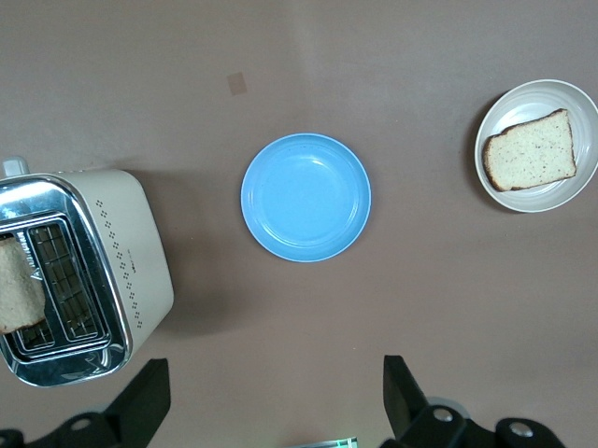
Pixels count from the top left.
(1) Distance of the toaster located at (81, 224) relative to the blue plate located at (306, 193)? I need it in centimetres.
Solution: 30.7 centimetres
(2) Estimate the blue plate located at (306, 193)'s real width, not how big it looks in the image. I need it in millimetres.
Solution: 198 millimetres
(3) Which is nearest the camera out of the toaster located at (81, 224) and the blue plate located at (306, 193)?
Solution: the toaster
